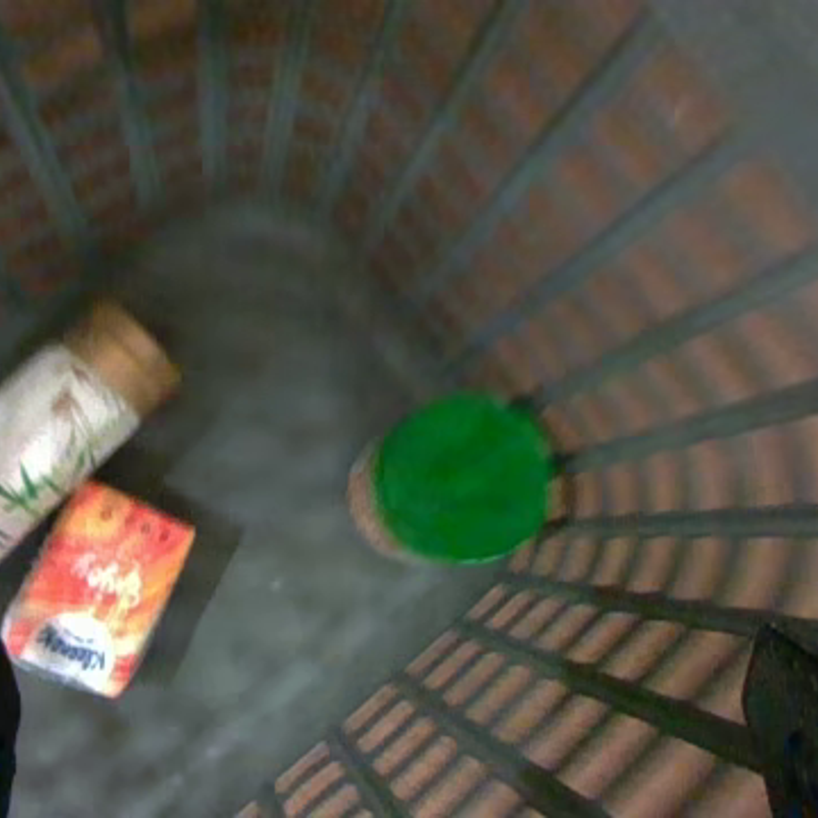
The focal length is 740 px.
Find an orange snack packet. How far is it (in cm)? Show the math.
Position in the image: (82, 614)
Edge pixels: (53, 676), (137, 502)
Apparent span = √((137 − 53)² + (676 − 502)²) = 193 px
Physical span ≈ 7.7 cm
Distance = focal length × physical span ÷ apparent span = 740 × 7.7 ÷ 193 = 29.5 cm
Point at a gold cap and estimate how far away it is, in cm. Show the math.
Position in the image: (107, 339)
Edge pixels: (85, 318), (165, 398)
Apparent span = √((165 − 85)² + (398 − 318)²) = 113 px
Physical span ≈ 4.7 cm
Distance = focal length × physical span ÷ apparent span = 740 × 4.7 ÷ 113 = 30.8 cm
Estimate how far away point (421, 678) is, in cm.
31.4
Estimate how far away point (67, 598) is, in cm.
29.9
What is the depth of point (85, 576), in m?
0.30
